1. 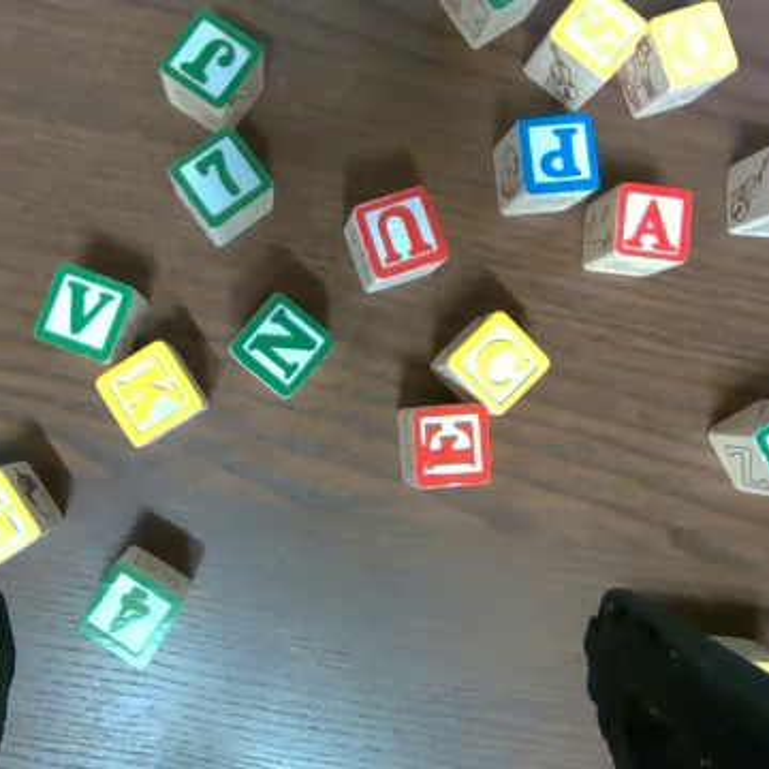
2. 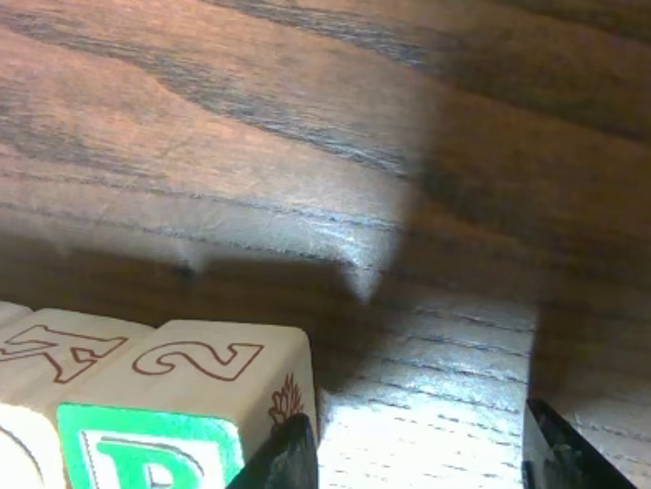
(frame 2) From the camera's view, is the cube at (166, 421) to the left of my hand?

Yes.

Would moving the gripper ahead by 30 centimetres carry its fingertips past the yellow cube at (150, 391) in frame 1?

Yes.

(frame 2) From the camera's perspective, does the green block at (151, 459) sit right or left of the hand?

Left.

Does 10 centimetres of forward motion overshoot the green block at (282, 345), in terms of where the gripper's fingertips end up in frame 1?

No.

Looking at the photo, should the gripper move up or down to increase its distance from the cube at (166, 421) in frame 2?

Down.

